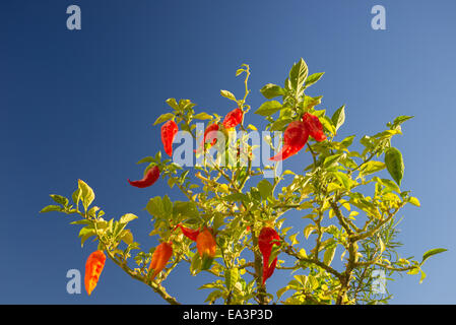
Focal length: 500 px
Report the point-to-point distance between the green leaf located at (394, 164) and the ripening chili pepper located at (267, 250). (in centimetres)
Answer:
Approximately 20.7 cm
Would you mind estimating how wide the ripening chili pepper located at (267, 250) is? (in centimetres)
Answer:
Approximately 2.6 cm
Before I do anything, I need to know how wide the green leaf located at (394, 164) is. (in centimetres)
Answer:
Approximately 2.2 cm
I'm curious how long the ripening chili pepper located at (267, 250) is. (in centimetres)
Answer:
Approximately 7.9 cm
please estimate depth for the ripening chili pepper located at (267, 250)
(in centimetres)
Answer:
Approximately 68.4 cm
